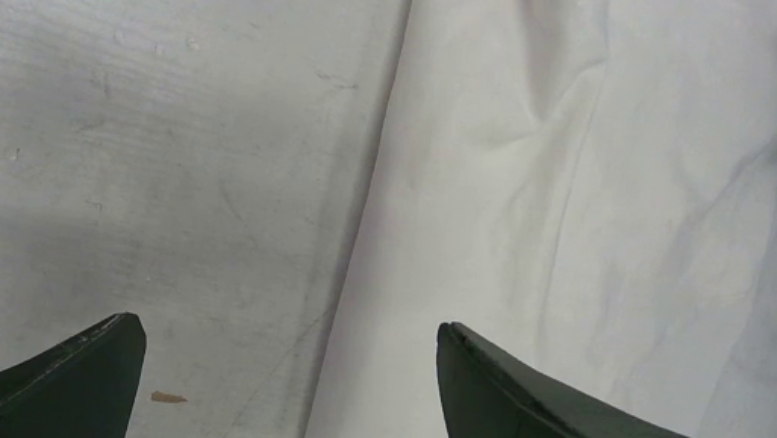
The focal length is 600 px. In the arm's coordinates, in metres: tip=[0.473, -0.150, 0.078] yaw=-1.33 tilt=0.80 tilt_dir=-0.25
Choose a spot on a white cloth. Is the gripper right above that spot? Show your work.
White cloth: at (577, 200)
Where the gripper would land: (218, 282)
Gap right in the picture ≈ 0.162 m
Gap up in the picture ≈ 0.022 m
Picture right, in the arm's axes = (cos(yaw), sin(yaw)) = (cos(-1.33), sin(-1.33)) = (0.238, -0.971)
Picture up, in the arm's axes = (-sin(yaw), cos(yaw)) = (0.971, 0.238)
Move = gap right × picture right + gap up × picture up = 0.162 × (0.238, -0.971) + 0.022 × (0.971, 0.238) = (0.060, -0.152) m
Goal = tip + move = (0.473, -0.150) + (0.060, -0.152) = (0.533, -0.302) m
Distance to move = √(0.060² + (-0.152)²) = 0.163 m
Lined up (within 0.02 m)? 0.163 ≥ 0.02, so no
